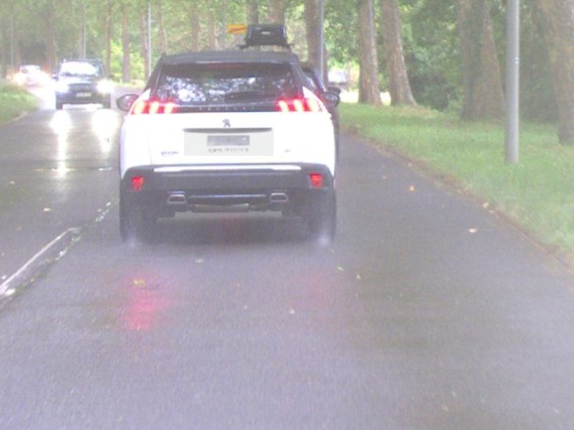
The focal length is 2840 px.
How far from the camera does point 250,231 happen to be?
872 inches

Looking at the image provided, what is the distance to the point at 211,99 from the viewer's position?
22.2 metres

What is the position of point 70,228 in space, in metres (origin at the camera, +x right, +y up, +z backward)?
(-1.79, -0.10, -23.53)

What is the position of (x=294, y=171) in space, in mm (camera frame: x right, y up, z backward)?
(63, 333, -22022)

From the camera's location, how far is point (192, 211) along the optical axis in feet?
72.8

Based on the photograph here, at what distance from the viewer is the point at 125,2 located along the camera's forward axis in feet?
72.7

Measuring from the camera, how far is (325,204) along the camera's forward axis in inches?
875

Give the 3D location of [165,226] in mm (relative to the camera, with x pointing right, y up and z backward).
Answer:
(-940, -89, -22020)

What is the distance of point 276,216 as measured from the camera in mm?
22284

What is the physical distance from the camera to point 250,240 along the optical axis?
22.0 metres

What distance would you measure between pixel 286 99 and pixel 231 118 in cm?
46

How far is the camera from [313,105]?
72.5ft

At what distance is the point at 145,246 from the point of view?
21.6 metres
